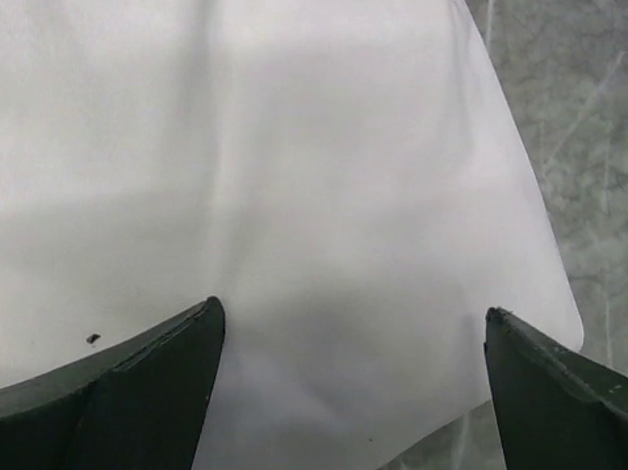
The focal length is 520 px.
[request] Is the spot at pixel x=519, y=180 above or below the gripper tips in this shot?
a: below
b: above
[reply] b: above
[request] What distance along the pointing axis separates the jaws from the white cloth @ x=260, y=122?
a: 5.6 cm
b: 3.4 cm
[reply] a: 5.6 cm
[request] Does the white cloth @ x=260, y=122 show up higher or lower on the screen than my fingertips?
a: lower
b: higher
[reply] b: higher
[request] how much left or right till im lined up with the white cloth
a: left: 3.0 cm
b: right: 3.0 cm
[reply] a: left: 3.0 cm
